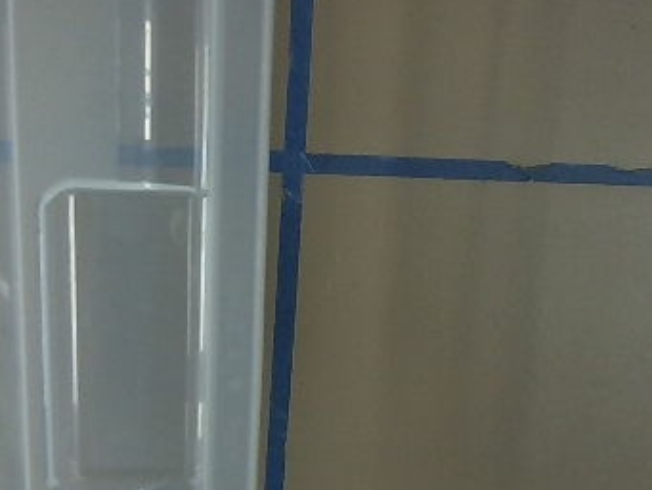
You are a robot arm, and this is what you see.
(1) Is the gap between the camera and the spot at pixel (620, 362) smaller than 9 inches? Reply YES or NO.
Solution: NO.
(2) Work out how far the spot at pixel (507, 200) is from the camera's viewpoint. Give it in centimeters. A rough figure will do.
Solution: 43 centimeters.
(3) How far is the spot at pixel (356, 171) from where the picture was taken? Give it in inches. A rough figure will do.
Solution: 16 inches.
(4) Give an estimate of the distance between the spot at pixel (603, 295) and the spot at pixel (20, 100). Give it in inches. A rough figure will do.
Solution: 12 inches.
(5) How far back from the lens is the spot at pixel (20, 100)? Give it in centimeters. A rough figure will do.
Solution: 39 centimeters.
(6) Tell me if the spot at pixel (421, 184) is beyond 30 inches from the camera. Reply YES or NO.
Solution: NO.
